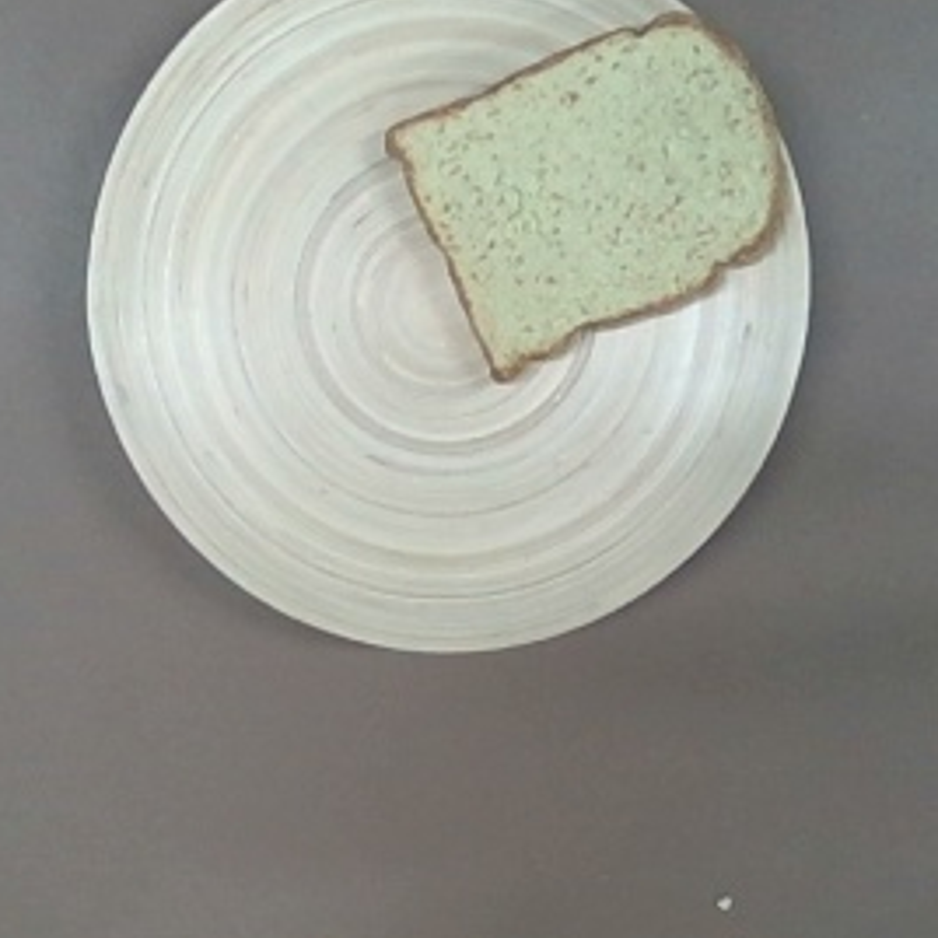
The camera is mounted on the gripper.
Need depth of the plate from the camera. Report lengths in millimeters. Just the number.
607
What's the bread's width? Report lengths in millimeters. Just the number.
141
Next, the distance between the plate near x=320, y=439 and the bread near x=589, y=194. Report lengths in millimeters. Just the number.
156
